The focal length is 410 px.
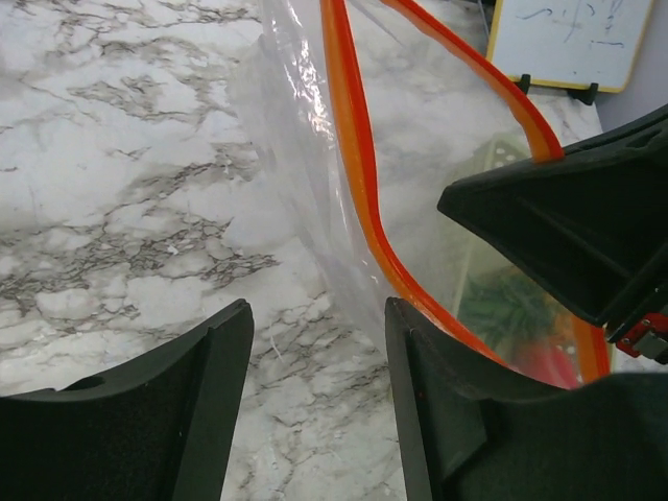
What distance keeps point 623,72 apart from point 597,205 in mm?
643

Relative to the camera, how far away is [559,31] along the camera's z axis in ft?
1.74

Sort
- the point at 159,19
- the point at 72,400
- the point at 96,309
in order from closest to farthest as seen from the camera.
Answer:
1. the point at 72,400
2. the point at 96,309
3. the point at 159,19

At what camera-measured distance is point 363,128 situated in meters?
0.17

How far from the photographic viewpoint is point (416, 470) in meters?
0.10

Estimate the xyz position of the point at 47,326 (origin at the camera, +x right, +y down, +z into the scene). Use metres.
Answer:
(-0.210, 0.051, 0.293)

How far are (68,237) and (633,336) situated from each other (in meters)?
0.35

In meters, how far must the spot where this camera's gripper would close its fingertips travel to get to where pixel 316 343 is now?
0.23

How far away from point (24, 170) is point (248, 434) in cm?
26.9

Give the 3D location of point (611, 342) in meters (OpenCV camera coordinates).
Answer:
(0.095, 0.030, 0.141)

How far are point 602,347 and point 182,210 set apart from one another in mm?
311

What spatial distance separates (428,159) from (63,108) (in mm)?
357

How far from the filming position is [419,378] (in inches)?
3.90

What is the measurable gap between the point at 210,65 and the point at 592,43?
1.713 ft

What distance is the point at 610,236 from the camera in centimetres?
14.3

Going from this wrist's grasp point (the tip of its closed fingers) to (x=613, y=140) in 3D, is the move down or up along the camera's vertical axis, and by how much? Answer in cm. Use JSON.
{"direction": "up", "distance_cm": 6.0}

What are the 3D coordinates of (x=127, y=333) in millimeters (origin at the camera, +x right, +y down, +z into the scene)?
(-162, 60, 313)

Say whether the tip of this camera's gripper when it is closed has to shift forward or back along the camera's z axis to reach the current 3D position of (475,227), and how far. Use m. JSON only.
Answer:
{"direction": "forward", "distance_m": 0.029}

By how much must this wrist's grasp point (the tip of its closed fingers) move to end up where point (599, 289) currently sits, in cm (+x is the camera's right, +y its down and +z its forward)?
(10.4, -0.6, 0.1)

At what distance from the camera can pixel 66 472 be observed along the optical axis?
0.05 m

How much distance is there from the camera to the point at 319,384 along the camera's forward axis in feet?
1.21

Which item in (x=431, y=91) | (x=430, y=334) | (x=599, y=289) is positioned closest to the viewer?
(x=430, y=334)

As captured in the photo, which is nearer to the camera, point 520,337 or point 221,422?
point 221,422

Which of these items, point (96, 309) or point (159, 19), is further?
point (159, 19)

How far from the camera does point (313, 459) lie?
35.4 centimetres

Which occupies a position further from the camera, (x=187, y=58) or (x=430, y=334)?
(x=187, y=58)

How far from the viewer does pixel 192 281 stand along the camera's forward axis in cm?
34.0
